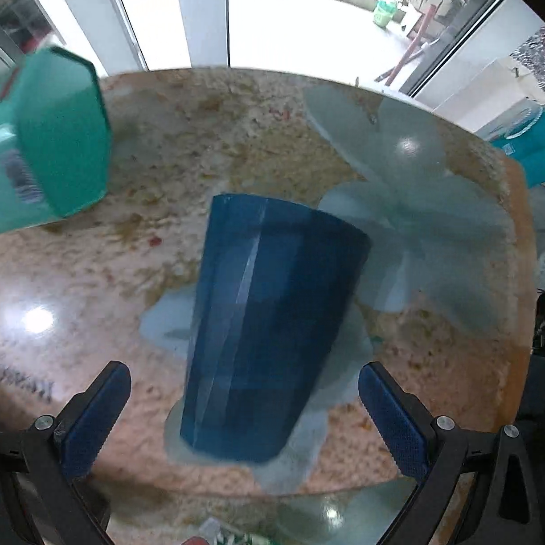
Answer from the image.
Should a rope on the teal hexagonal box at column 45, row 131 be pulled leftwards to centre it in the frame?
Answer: No
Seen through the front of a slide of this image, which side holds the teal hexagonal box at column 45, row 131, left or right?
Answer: Left
